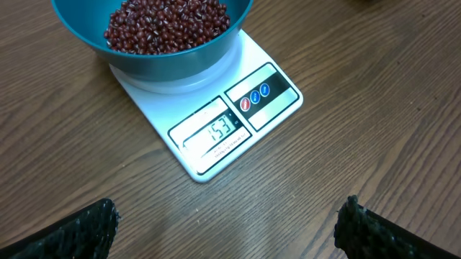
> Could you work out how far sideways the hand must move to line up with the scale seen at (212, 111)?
0.8 in left, roughly.
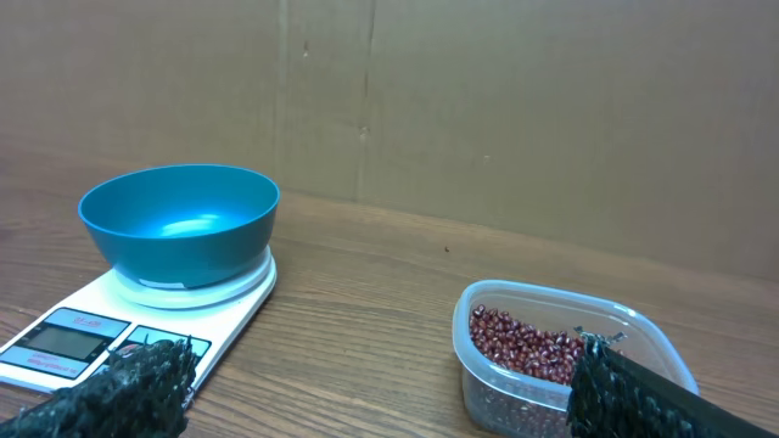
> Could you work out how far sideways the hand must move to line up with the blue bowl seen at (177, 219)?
9.0 in left, roughly.
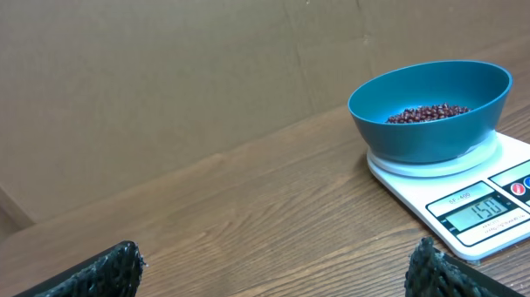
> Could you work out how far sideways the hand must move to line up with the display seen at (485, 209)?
7.6 in right, roughly.
